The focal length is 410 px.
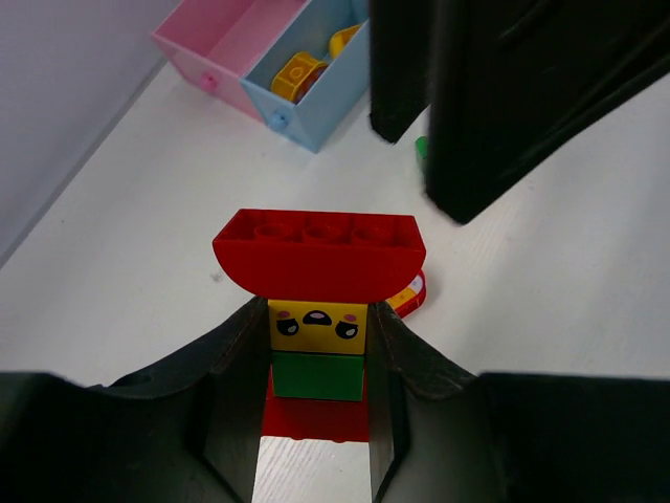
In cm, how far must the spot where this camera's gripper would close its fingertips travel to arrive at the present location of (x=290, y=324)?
2.0

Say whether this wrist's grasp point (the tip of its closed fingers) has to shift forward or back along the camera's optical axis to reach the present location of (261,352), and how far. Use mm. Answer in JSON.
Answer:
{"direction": "back", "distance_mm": 27}

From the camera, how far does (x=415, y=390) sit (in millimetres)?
65

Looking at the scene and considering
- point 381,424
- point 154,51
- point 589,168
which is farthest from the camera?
point 154,51

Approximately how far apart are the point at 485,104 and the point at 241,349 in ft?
0.242

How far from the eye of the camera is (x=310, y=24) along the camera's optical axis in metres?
0.422

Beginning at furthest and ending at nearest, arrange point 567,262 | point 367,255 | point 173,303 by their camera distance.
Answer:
point 173,303 > point 567,262 > point 367,255

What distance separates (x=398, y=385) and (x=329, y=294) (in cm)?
5.6

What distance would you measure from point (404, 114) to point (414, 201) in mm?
227

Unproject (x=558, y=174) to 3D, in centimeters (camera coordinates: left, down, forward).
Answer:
(-20.2, -7.4, 36.0)

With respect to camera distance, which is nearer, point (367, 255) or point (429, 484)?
point (429, 484)

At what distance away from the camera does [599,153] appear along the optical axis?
358 millimetres

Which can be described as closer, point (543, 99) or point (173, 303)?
point (543, 99)

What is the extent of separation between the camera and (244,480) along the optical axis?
10.1 centimetres

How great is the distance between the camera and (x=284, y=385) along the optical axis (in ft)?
0.464

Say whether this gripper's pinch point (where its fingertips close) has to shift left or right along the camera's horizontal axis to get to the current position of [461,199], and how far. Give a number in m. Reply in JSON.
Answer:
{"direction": "right", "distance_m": 0.033}

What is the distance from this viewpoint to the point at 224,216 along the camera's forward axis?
0.429 meters

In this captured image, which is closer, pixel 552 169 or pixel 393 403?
pixel 393 403

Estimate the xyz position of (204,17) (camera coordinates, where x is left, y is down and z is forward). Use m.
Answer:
(0.151, -0.287, 0.484)

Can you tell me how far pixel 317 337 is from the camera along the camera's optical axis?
0.439 ft

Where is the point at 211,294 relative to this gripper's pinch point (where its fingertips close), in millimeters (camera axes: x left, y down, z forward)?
(111, 20, 252)

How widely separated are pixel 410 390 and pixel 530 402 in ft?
0.112

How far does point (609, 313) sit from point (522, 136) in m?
0.303

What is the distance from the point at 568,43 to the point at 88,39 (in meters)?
0.578

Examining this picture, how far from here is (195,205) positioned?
443mm

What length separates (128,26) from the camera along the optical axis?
51.7 cm

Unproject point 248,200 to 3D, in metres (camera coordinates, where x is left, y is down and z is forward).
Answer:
(0.086, -0.060, 0.429)
